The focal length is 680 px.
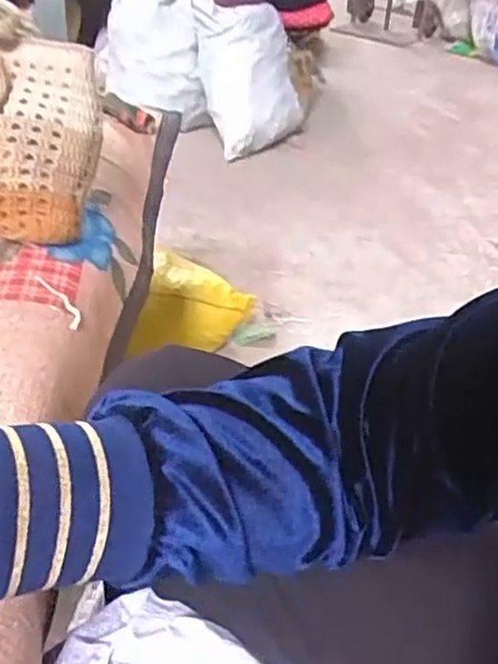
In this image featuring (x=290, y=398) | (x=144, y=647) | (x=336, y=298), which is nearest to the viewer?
(x=290, y=398)

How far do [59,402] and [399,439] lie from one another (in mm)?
241

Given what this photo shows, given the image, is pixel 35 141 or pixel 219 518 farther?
pixel 35 141

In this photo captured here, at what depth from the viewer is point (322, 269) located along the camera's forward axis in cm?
169.2

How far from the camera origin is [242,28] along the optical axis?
2118 mm

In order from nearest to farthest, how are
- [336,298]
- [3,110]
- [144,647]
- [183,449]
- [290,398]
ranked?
1. [183,449]
2. [290,398]
3. [144,647]
4. [3,110]
5. [336,298]

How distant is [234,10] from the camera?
2.16 meters

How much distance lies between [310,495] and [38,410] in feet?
0.68

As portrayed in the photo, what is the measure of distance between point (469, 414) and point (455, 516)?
55 millimetres

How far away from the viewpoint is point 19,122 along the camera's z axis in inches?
21.97

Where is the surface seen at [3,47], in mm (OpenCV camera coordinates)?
(-199, -229, 568)

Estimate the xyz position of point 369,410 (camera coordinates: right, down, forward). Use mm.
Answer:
(57, 38, 317)

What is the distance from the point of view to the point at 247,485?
0.953 feet

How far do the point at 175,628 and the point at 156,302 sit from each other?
0.84 metres

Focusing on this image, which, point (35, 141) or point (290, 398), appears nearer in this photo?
point (290, 398)

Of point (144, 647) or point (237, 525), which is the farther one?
point (144, 647)

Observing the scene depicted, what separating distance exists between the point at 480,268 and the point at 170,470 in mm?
1611

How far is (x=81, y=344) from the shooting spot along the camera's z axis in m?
0.52

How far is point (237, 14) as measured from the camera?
2170 millimetres

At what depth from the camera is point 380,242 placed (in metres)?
1.82

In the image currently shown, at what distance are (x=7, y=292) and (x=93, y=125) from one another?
163 millimetres

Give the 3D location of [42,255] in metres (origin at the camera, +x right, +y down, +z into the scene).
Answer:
(-0.171, -0.062, 0.571)

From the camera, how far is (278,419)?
0.31 meters
